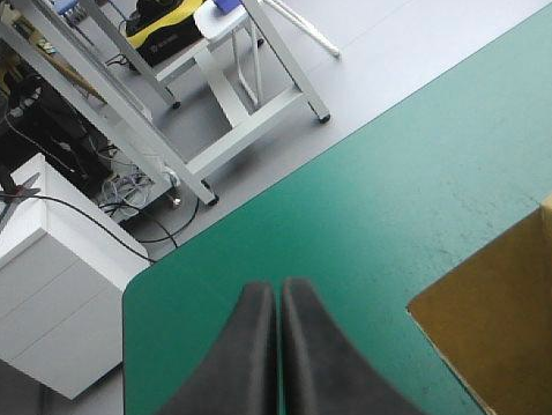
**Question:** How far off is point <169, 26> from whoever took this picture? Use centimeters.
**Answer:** 267.4 centimeters.

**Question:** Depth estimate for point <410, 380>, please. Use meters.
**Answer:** 0.494 meters.

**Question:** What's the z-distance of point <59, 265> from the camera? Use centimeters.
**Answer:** 147.9 centimeters.

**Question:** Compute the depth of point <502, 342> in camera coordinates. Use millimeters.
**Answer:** 360 millimeters.

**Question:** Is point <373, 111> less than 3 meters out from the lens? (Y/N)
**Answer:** Y.

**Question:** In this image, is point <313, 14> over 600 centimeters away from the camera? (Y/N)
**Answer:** N.

